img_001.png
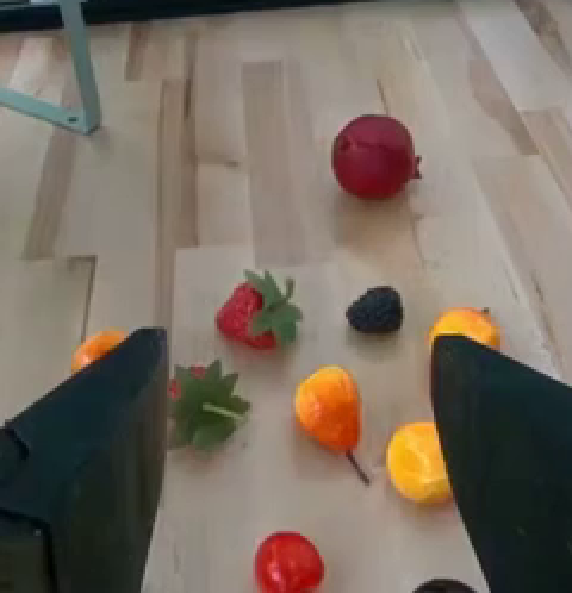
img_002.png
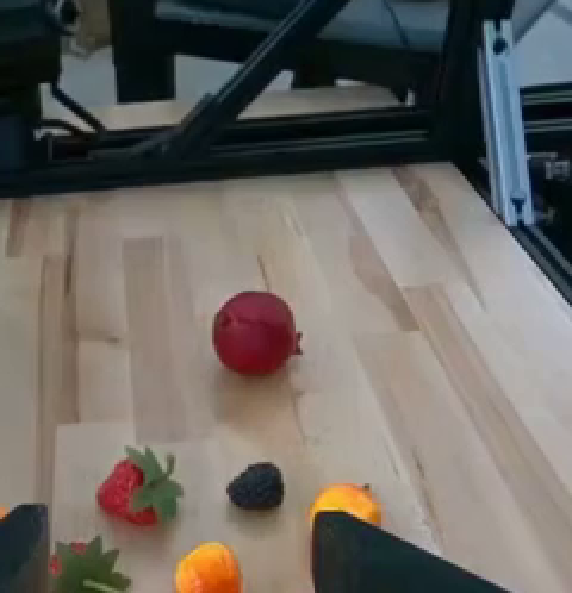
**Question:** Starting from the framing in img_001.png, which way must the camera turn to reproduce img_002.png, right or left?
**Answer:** Right.

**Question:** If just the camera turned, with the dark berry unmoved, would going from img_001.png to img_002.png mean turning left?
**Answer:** No.

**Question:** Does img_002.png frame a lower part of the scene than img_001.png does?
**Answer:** No.

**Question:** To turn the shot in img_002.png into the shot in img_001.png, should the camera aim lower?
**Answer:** Yes.

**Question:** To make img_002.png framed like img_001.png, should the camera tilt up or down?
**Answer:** Down.

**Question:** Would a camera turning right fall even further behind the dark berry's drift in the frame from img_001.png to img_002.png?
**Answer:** Yes.

